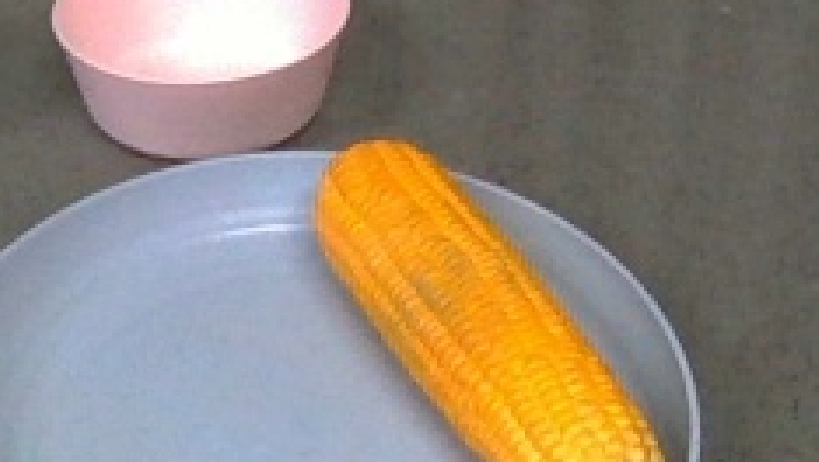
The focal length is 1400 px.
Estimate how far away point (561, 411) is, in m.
0.370
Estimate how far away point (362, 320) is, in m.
0.462
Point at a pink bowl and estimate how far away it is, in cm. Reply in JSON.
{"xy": [201, 40], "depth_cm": 61.1}
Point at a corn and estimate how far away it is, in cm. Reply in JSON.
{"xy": [442, 281], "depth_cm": 41.2}
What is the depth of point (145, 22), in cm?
60.5
